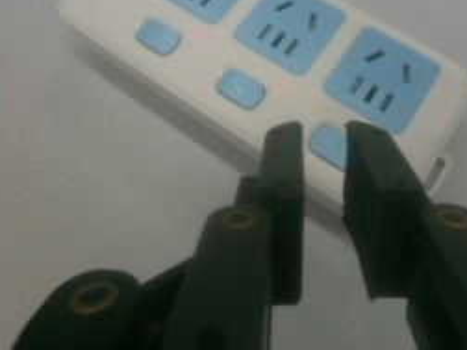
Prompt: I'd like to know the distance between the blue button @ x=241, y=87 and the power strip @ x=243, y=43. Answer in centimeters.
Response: Close to 2 centimeters.

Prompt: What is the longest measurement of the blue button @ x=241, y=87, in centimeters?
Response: Looks like 2 centimeters.

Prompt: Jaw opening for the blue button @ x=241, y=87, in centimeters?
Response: Maybe 1 centimeter.

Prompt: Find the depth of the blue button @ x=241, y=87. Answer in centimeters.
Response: Its depth is about 15 centimeters.

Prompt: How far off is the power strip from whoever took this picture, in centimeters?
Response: Looks like 16 centimeters.

